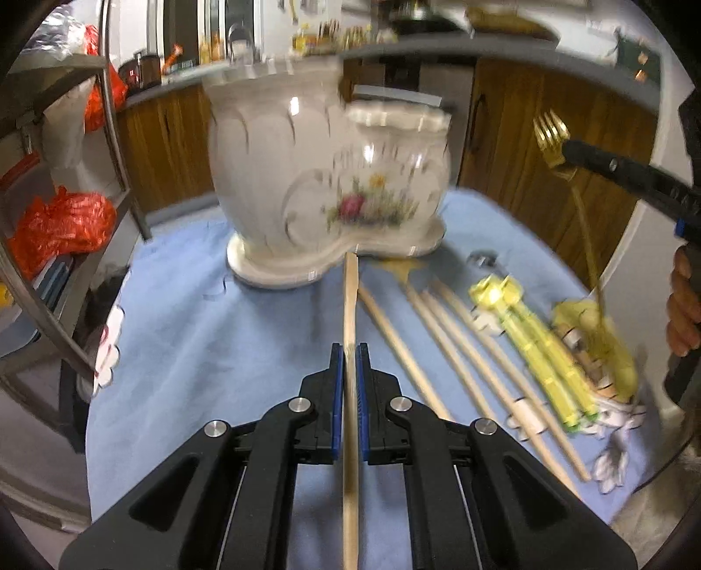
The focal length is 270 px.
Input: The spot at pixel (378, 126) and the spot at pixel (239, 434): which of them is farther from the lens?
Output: the spot at pixel (378, 126)
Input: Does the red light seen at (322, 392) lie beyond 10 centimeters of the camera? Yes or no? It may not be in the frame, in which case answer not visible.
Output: not visible
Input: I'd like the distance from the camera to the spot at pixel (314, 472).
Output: 10.6 centimeters
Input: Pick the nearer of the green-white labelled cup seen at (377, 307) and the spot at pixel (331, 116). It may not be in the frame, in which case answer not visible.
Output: not visible
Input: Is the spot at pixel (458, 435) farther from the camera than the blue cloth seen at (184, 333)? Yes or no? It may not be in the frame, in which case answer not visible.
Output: no
